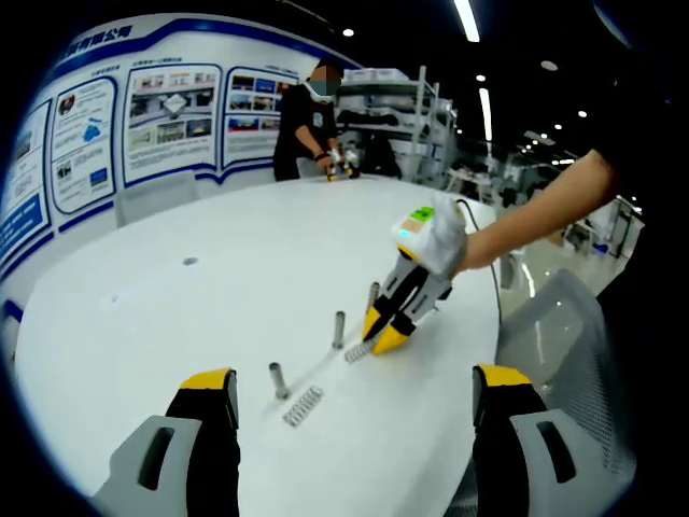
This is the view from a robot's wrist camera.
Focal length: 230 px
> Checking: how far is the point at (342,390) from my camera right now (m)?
about 0.233 m
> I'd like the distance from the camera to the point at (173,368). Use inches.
about 8.1 in
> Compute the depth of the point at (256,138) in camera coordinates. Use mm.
about 2057 mm
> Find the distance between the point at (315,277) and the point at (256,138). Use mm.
about 2342 mm
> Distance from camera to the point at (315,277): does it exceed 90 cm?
no
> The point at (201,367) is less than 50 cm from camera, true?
yes
